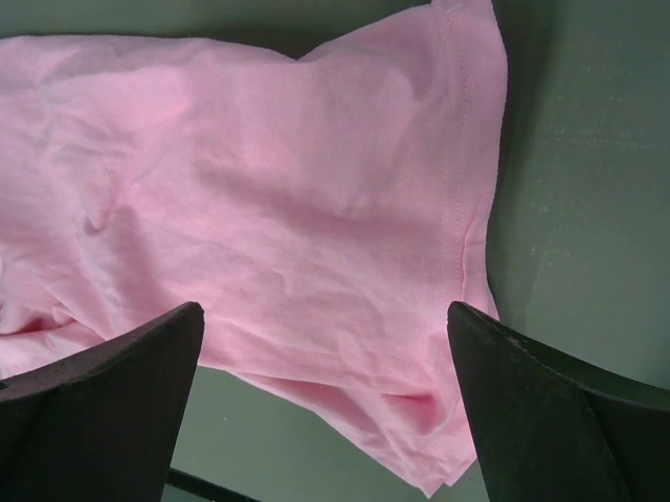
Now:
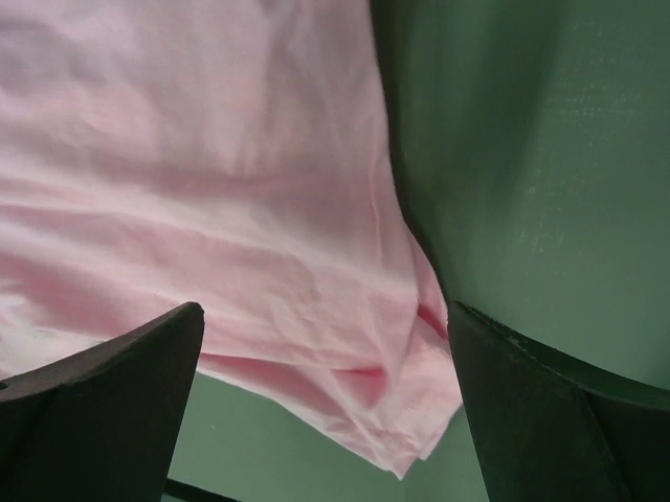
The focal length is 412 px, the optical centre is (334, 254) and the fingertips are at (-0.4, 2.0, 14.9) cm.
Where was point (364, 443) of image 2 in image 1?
[396, 460]
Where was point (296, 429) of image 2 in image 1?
[333, 441]
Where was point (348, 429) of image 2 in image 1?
[382, 445]
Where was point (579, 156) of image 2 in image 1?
[588, 180]
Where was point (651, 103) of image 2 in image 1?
[653, 137]
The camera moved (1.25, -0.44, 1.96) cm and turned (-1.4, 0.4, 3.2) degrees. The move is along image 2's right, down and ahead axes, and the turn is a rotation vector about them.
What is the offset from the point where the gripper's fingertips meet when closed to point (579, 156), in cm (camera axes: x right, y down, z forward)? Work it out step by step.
Match in image 1: (588, 180)
Lens distortion: small
Without the rotation = (588, 180) rotated by (1.4, -0.4, -3.2) degrees = (581, 156)
Shift in x = 581 − 579 = 2 px, too small to triangulate
Depth by eye ≈ 15.4 cm
Right of the camera = (x − centre x) × depth / focal length = (579 − 334) × 15.4 / 412 = 9.2 cm
Down from the camera = (y − centre y) × depth / focal length = (156 − 254) × 15.4 / 412 = -3.7 cm
From the fingertips = (right, down, depth) − fingertips = (9.2, -3.7, 15.4) − (-0.4, 2.0, 14.9) = (9.6, -5.7, 0.5) cm
Between the fingers? no
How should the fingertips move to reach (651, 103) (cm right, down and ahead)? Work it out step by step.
Match in image 1: (653, 137)
Lens distortion: small
Without the rotation = (653, 137) rotated by (1.4, -0.4, -3.2) degrees = (644, 109)
Shift in x = 644 − 651 = -7 px, too small to triangulate
Depth by eye ≈ 13.9 cm
Right of the camera ≈ 10.9 cm
Down from the camera ≈ -5.2 cm
From the fingertips = (right, down, depth) − fingertips = (10.9, -5.2, 13.9) − (-0.4, 2.0, 14.9) = (11.3, -7.2, -1.0) cm
Between the fingers? no
